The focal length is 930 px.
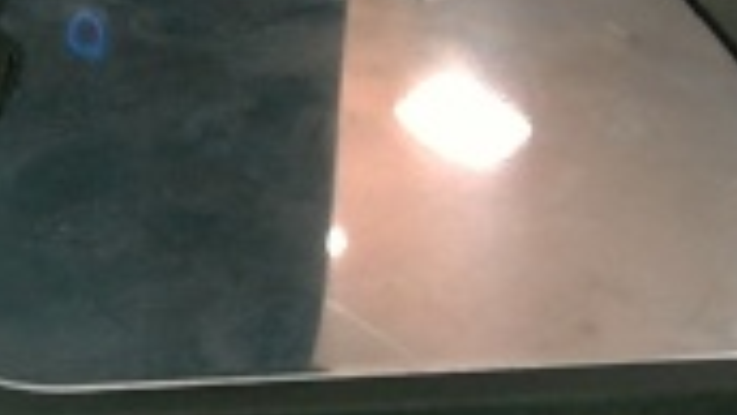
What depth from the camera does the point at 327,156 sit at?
0.071 metres

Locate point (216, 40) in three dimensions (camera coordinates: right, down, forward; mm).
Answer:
(-14, -15, 83)

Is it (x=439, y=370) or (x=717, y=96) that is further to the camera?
(x=717, y=96)

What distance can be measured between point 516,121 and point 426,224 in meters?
0.014

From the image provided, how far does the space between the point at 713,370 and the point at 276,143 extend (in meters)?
0.034

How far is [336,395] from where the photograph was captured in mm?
55

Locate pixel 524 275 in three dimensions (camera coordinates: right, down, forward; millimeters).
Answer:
(10, 5, 64)

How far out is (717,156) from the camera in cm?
7.4

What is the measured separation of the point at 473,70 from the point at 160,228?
0.031m

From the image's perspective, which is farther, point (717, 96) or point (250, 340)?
point (717, 96)

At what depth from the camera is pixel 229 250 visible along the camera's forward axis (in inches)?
2.51

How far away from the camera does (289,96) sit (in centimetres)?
7.7

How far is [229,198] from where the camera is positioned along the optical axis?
0.067 meters

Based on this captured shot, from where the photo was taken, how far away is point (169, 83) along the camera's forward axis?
0.078 meters

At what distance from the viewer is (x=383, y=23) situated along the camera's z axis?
0.280 feet

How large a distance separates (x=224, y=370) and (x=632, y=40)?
4.9cm

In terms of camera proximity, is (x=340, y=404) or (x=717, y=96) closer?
(x=340, y=404)

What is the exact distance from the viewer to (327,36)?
0.274 ft

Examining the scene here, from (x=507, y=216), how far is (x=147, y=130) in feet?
0.093

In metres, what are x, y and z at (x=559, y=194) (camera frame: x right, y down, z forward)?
(0.013, -0.001, 0.070)

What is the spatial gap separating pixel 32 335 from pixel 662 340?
4.0cm
